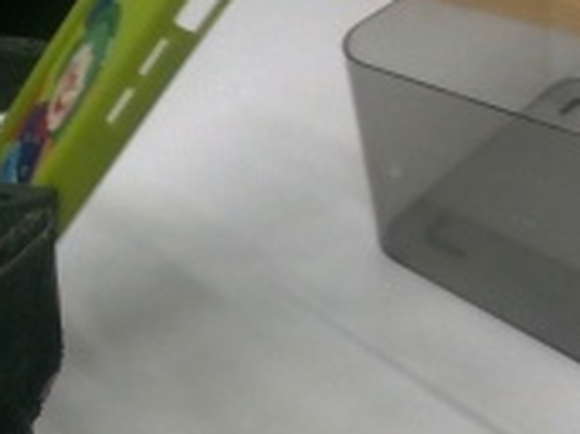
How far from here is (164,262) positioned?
0.347 metres

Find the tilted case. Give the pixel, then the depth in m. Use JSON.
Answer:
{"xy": [133, 22], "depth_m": 0.167}

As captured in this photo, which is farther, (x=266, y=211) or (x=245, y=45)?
(x=245, y=45)

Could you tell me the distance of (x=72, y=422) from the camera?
0.288 metres

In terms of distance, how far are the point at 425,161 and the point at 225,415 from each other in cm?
11.9

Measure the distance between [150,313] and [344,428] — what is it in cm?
10.6

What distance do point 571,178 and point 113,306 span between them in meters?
0.205

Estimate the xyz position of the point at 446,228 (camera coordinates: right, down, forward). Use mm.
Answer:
(58, 4, 273)

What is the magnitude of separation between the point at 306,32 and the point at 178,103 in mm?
104

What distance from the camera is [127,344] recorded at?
31.2 cm

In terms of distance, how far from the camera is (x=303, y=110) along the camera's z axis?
0.422m

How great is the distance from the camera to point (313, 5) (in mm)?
520

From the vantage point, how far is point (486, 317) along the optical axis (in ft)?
0.937

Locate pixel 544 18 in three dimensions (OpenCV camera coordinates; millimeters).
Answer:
(125, -98, 360)

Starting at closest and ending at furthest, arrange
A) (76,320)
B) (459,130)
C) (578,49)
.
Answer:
(459,130) → (76,320) → (578,49)

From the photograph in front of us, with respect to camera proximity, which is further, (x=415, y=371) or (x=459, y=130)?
(x=415, y=371)

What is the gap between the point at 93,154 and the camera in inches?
6.75

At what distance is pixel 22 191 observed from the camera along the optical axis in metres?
0.170
